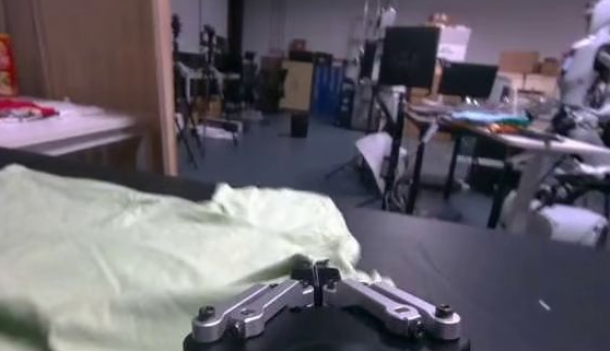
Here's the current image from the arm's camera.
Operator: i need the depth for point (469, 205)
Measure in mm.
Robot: 3045 mm.
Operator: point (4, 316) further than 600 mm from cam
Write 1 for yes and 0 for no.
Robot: 0
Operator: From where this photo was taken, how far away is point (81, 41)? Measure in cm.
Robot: The depth is 137.1 cm.
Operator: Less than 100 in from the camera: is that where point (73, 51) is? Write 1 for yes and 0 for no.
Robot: 1
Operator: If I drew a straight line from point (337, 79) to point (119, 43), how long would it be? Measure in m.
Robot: About 6.246 m apart.
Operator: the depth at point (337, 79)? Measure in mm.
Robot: I'd estimate 7313 mm.
